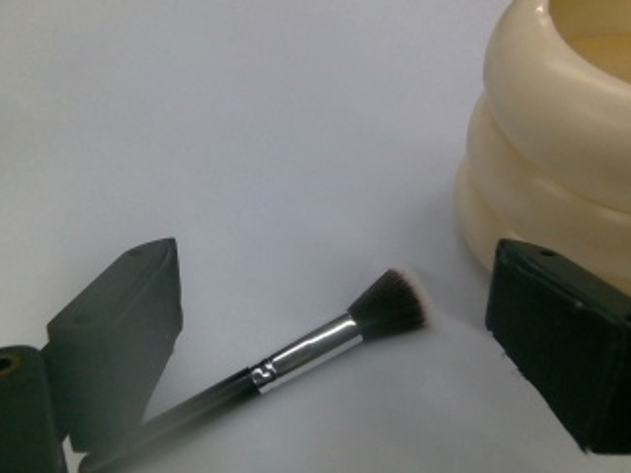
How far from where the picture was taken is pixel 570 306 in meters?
0.073

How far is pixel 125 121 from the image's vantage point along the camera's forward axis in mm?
274

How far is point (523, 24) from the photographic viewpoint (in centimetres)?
12.6

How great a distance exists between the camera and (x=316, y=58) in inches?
11.21

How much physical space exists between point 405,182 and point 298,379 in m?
0.111

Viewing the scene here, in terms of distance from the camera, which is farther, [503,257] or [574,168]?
[574,168]

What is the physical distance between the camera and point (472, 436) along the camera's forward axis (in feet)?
0.513

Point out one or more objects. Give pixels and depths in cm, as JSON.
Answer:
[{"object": "holder", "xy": [590, 148], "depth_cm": 11.2}, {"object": "brush", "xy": [324, 339], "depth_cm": 17.0}]

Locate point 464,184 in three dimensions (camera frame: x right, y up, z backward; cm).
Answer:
(6.3, 2.2, -18.3)

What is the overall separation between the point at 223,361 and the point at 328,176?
0.355ft

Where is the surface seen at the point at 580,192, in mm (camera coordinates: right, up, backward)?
(75, 13, -124)

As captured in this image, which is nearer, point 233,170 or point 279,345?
point 279,345

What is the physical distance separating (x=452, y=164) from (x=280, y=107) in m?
0.108

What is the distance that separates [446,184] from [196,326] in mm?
140

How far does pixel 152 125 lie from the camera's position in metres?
0.268

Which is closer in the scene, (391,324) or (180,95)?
(391,324)

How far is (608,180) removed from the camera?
0.114 meters

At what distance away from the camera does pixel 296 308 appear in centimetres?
19.1
